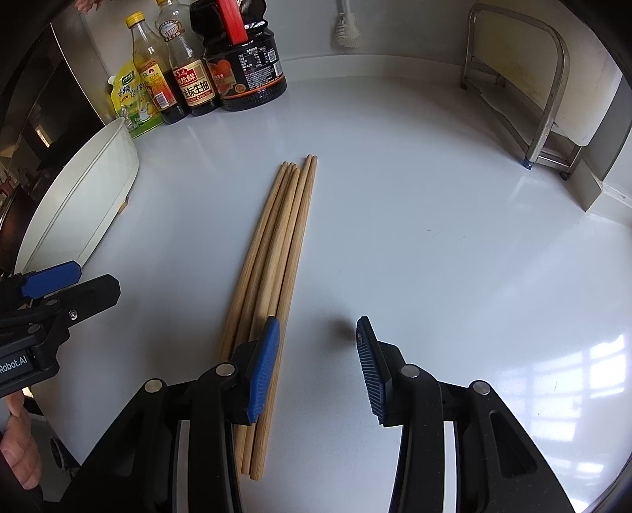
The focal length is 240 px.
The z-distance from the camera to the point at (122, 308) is 6.2 inches.
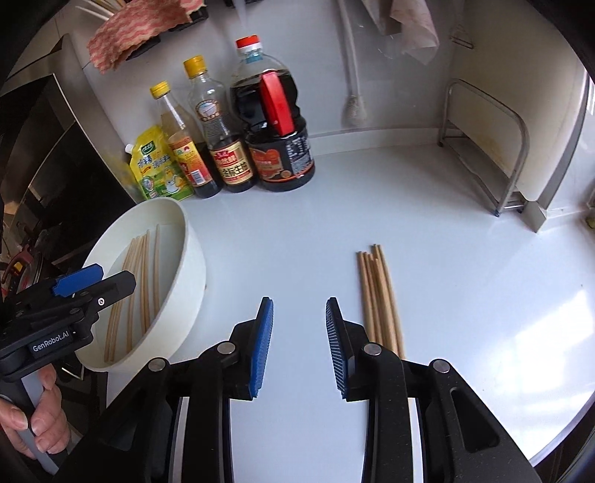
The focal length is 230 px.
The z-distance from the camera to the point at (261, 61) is 8.9 inches.
